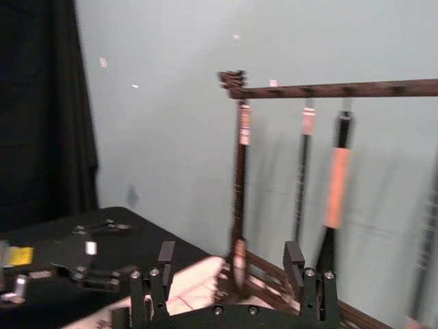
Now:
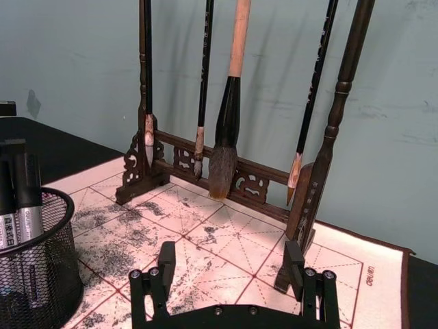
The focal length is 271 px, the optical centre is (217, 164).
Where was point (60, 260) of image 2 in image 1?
out of view
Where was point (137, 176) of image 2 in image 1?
[227, 293]
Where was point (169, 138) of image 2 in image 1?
[260, 264]
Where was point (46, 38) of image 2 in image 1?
[149, 147]
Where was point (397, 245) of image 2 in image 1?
out of view
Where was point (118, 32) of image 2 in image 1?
[210, 147]
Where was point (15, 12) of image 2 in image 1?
[129, 127]
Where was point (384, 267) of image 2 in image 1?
out of view
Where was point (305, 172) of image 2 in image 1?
out of view
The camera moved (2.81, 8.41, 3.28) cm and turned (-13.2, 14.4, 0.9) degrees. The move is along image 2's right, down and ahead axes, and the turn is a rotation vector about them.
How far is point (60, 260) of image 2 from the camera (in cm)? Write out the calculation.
In image 1: out of view, so can't triangulate
Estimated depth ≈ 21.1 cm
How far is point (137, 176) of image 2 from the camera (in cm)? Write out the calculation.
In image 1: (227, 293)
Lens distortion: small
Without the rotation = (227, 293) rotated by (13.2, -14.4, -0.9) degrees = (161, 225)
Shift in y = 225 − 176 = 49 px
Pixels from centre = 225 − 164 = 61 px
Depth = (focal length × move down − pixels from centre × move ahead) / shift = (271 × 8.41 − 61 × 3.28) / 49 = (2279.11 − 200.08) / 49 = 2079.03 / 49 = 42.4 cm
